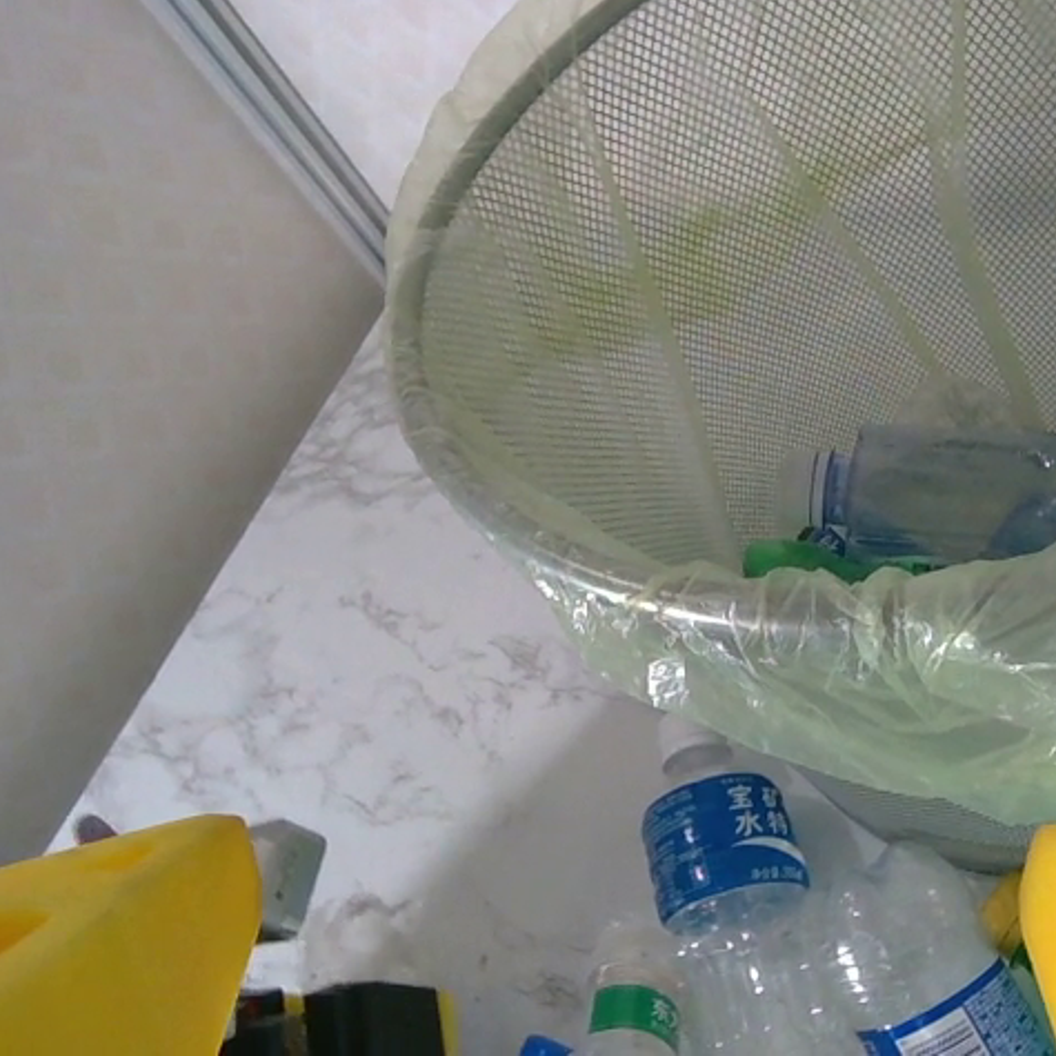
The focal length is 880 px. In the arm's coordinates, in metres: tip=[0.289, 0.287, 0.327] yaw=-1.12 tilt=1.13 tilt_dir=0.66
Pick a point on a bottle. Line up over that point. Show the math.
Bottle: at (925, 983)
Going straight down, the gripper lands: below the picture
Error right in the picture ≈ -0.005 m
Error up in the picture ≈ 0.027 m
Picture right, in the arm's axes = (cos(yaw), sin(yaw)) = (cos(-1.12), sin(-1.12)) = (0.436, -0.900)
Picture up, in the arm's axes = (-sin(yaw), cos(yaw)) = (0.900, 0.436)
Move = error right × picture right + error up × picture up = -0.005 × (0.436, -0.900) + 0.027 × (0.900, 0.436) = (0.022, 0.016) m
Target = tip + move = (0.289, 0.287) + (0.022, 0.016) = (0.311, 0.303) m
Distance to move = √(0.022² + 0.016²) = 0.027 m
Already lined up (within 0.02 m)? 0.027 ≥ 0.02, so no
